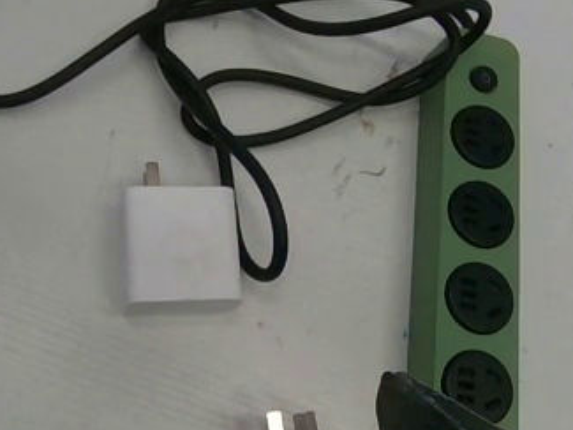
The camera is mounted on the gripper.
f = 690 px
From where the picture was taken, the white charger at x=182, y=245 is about 312mm away.
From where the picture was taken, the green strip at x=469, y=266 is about 350mm away.
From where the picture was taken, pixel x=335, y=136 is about 389mm away.
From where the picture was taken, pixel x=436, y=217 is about 360mm away.
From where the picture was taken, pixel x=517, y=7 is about 459mm away.
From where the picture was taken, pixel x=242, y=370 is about 330mm away.
